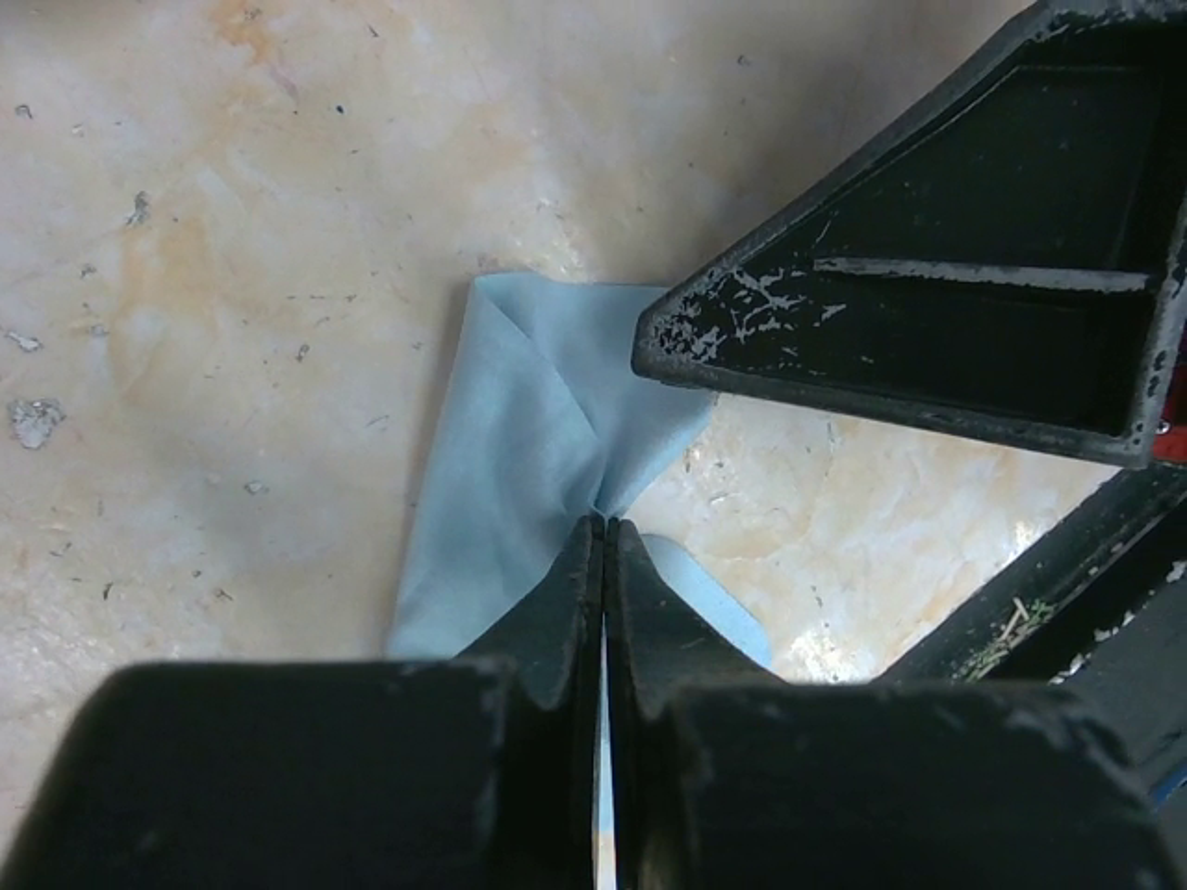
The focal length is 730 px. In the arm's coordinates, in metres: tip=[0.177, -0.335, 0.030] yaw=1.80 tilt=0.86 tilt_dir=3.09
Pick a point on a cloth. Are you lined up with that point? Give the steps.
Cloth: pixel (549, 436)
Spot straight below the gripper: (583, 525)
Offset right in the picture ~ -0.009 m
Offset up in the picture ~ 0.020 m
Picture right, in the arm's axes = (cos(yaw), sin(yaw)) = (cos(1.80), sin(1.80)) = (-0.227, 0.974)
Picture up, in the arm's axes = (-sin(yaw), cos(yaw)) = (-0.974, -0.227)
Move = offset right * picture right + offset up * picture up = -0.009 * (-0.227, 0.974) + 0.020 * (-0.974, -0.227) = (-0.017, -0.013) m
Target = tip + move = (0.177, -0.335) + (-0.017, -0.013) = (0.160, -0.348) m
Distance to move = sqrt((-0.017)**2 + (-0.013)**2) = 0.021 m
Lined up (within 0.02 m)? 0.021 >= 0.02, so no
